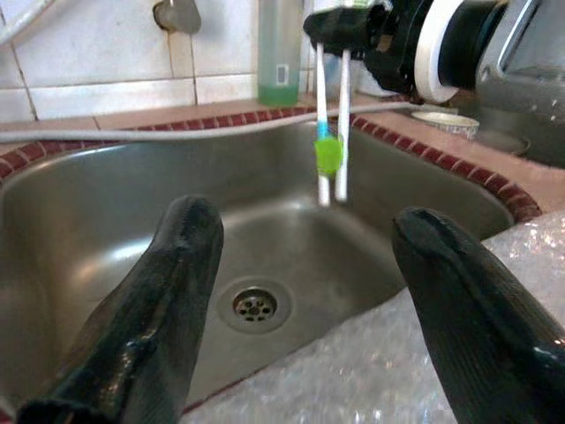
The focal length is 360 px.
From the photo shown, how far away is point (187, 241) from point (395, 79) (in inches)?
6.81

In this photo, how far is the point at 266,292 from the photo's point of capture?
0.428 meters

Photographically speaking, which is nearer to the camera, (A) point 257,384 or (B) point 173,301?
(B) point 173,301

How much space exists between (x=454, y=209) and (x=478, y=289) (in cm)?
34.9

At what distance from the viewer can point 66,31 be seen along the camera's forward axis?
382 mm

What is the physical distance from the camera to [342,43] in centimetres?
23.3

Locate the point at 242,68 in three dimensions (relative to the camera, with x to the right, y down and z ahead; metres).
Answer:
(-0.060, -0.207, 0.513)

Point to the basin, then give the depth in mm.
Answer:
(291,243), 498 mm

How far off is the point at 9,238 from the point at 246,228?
0.288 meters

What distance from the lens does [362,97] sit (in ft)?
1.889

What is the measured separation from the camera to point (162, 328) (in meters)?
0.059

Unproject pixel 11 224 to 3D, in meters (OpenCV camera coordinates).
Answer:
(-0.211, 0.010, 0.274)

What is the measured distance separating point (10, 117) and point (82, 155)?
0.104 metres

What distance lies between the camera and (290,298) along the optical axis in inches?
16.69

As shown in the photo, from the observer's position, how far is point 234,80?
0.514 meters

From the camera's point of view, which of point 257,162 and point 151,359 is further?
point 257,162

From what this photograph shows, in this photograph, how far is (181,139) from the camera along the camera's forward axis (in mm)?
407

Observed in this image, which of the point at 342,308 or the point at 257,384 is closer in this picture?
the point at 257,384
